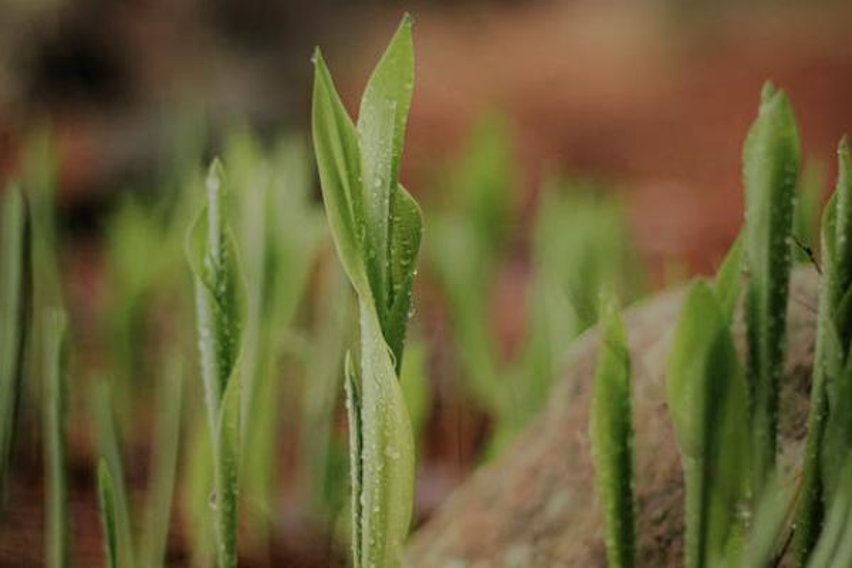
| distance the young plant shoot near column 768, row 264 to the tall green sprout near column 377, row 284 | 10 cm |
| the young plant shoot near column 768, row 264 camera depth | 51 cm |
